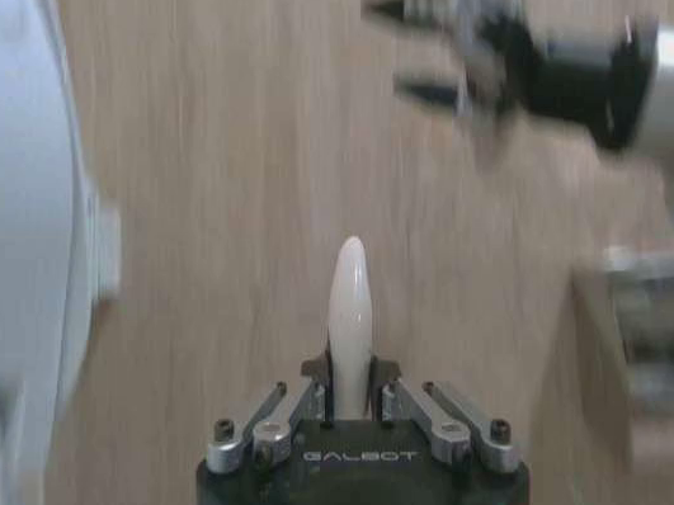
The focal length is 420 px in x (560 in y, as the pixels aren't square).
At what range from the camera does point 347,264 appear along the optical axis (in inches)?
7.81

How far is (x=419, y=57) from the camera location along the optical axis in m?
0.473

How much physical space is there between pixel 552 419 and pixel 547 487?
53mm

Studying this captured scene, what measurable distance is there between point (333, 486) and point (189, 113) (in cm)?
49.9

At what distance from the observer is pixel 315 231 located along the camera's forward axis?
488mm

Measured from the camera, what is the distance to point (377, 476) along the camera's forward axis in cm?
11.0

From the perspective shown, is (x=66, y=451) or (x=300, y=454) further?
(x=66, y=451)

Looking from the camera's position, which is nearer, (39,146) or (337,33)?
(39,146)

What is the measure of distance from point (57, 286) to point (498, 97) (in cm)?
28.5

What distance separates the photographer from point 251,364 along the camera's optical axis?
19.74 inches

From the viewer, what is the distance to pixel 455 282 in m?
0.450

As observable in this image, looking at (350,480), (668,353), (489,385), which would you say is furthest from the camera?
(489,385)

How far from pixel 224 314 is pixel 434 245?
0.262m

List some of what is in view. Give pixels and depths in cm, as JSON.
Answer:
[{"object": "handle", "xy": [349, 301], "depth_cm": 18.9}]

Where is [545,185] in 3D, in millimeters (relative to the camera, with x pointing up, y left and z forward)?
(53, -219, 434)

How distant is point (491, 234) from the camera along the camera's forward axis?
0.444 metres

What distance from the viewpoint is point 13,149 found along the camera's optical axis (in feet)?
0.638

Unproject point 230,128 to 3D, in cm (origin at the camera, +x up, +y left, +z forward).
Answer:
(11.8, 13.6, 51.8)
